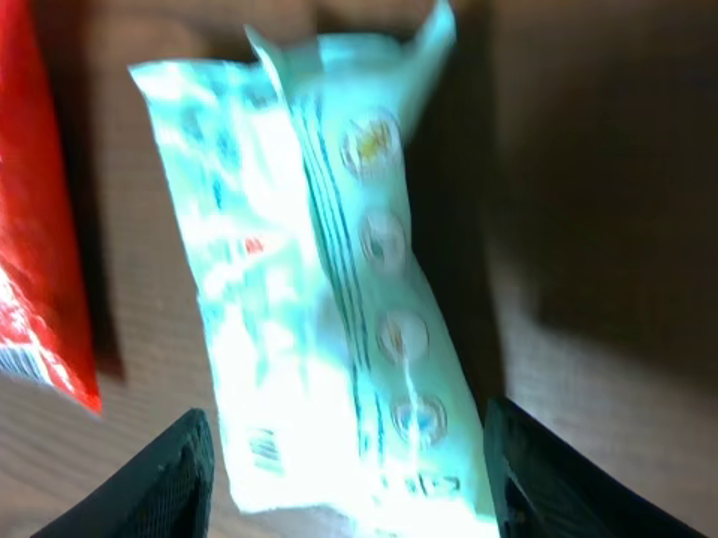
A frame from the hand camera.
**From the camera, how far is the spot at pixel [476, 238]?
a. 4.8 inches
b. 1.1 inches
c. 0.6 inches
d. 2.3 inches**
a

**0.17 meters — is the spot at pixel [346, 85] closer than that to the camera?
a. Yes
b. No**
a

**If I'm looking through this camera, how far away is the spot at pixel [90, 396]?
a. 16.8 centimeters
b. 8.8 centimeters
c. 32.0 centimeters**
a

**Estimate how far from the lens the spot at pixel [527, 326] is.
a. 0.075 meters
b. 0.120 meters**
b

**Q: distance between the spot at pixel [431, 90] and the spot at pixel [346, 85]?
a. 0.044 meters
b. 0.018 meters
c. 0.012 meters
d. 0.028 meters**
d

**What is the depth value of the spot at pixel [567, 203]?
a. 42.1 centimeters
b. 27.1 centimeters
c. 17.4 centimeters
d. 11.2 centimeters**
d

